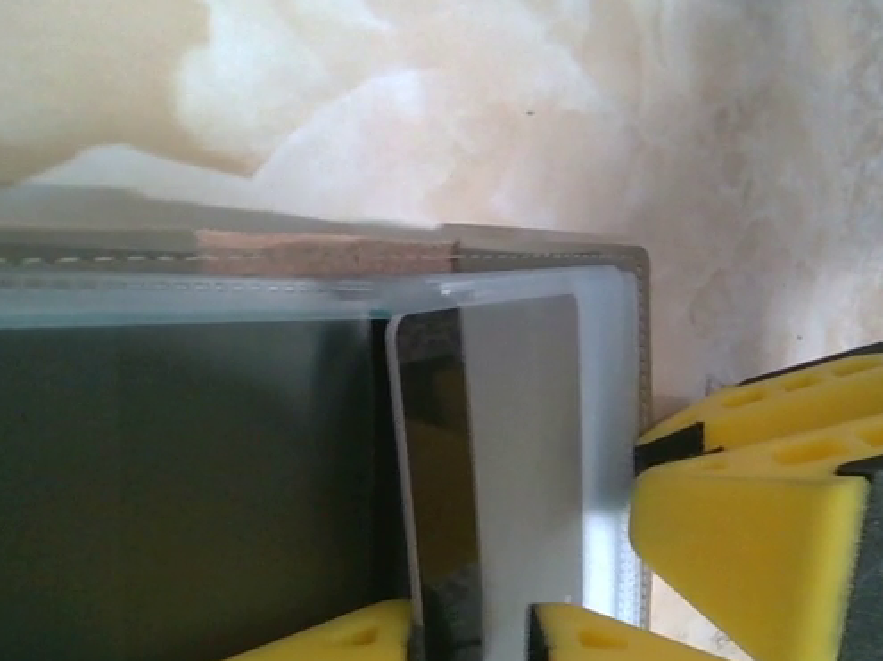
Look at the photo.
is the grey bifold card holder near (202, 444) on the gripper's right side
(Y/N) N
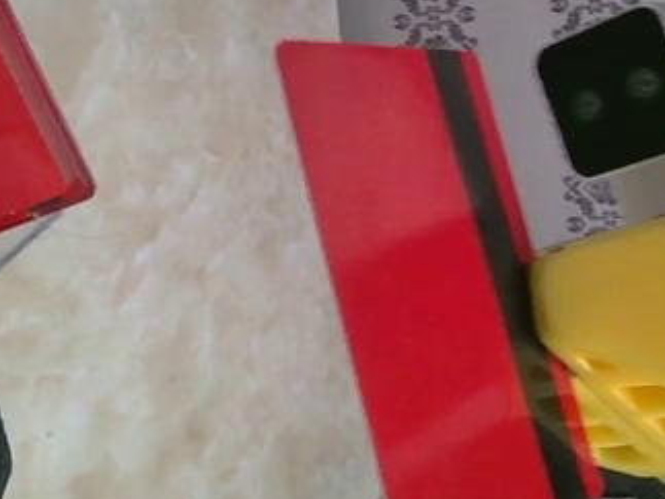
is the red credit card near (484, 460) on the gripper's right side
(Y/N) Y
